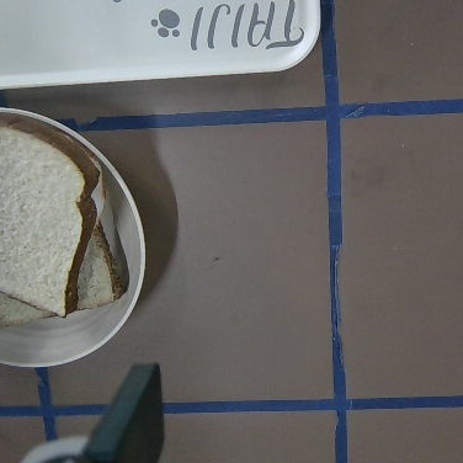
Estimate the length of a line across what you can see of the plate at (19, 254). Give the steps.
Actual size ~ 19.6 cm
Edge pixels: (19, 110), (19, 365)
Size in pixels = 365 - 110 = 255 px
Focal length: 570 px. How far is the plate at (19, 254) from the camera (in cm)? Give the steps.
Distance = focal length * actual size / size in pixels = 570 * 19.6 / 255 = 43.8 cm
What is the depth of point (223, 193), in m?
0.43
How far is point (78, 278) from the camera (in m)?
0.42
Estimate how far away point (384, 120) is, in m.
0.41
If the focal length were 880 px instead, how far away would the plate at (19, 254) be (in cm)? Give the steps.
Distance = focal length * actual size / size in pixels = 880 * 19.6 / 255 = 67.6 cm
